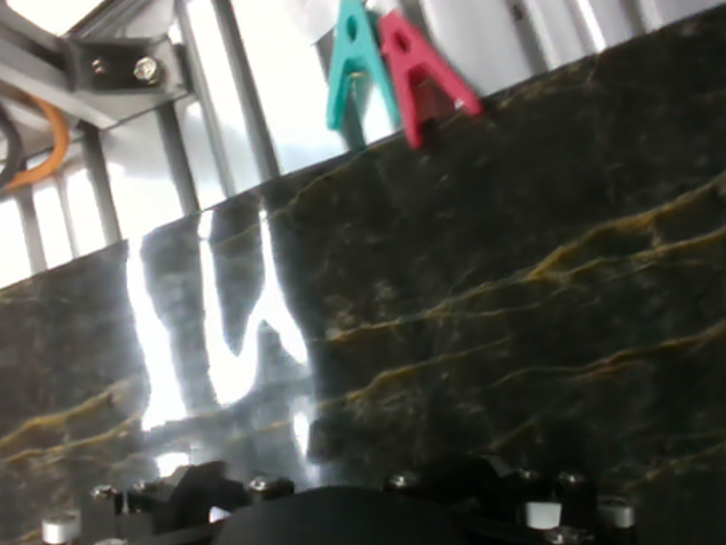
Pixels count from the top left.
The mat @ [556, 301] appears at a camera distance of 0.274 metres.
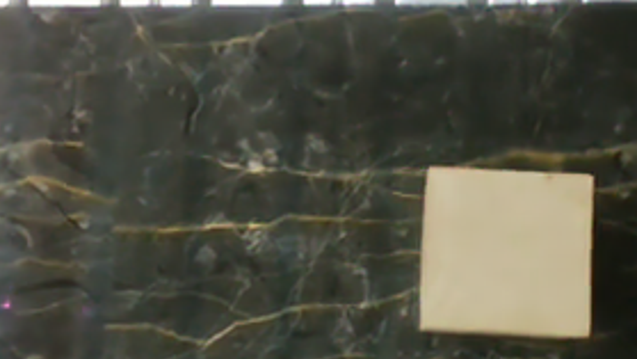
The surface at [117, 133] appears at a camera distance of 0.445 metres.
